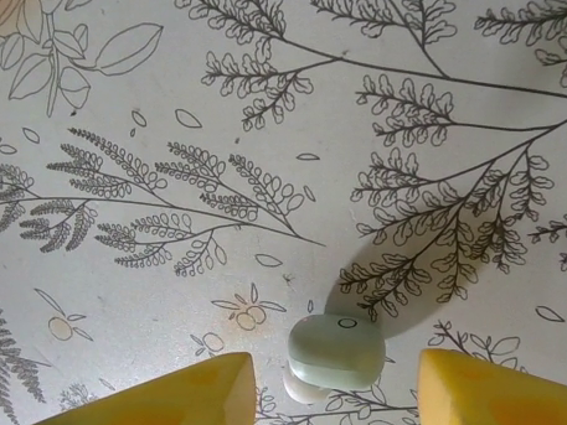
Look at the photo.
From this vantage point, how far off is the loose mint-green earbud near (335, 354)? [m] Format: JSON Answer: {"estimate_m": 0.102}
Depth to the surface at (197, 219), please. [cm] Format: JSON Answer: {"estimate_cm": 11.9}
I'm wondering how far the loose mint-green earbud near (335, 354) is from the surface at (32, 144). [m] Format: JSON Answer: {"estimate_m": 0.094}
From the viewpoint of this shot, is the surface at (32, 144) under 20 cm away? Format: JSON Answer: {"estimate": true}
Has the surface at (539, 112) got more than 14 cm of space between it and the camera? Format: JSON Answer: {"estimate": false}
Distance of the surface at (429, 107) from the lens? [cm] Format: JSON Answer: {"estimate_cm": 8.9}
